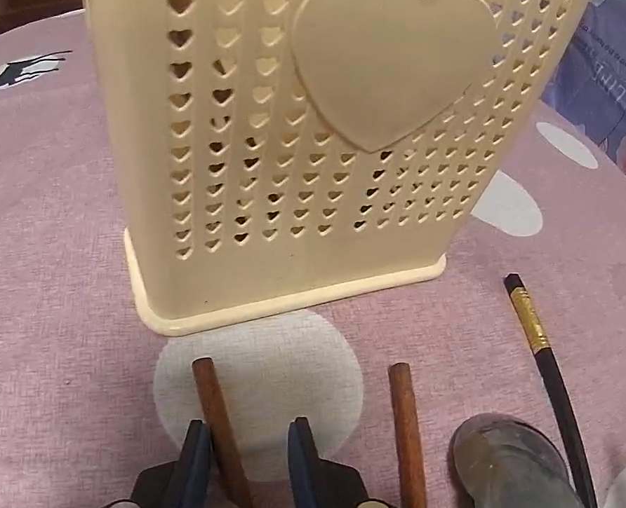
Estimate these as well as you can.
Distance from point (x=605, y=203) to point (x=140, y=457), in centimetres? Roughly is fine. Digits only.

36

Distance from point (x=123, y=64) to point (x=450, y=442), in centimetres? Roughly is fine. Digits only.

15

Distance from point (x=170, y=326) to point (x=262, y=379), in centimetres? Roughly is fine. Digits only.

4

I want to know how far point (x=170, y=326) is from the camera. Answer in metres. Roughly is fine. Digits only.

0.14

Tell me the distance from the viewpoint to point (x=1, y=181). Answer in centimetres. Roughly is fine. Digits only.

18

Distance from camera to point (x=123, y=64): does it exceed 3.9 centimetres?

Yes.

